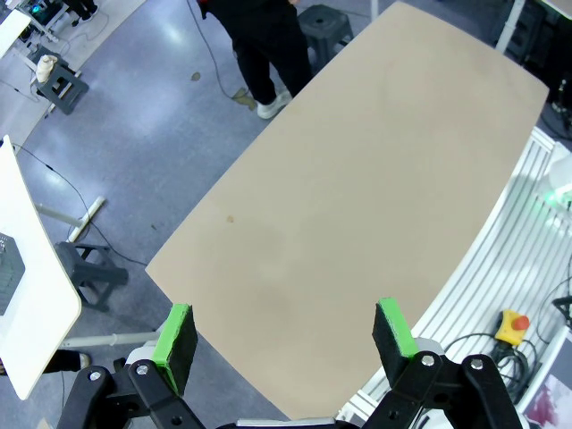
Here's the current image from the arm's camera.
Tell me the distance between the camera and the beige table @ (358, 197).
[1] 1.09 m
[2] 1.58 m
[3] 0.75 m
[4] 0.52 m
[3] 0.75 m

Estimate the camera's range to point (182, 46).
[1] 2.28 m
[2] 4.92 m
[1] 2.28 m

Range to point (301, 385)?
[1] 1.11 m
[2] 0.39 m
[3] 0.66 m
[3] 0.66 m

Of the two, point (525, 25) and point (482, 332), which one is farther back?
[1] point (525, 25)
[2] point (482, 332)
[1] point (525, 25)

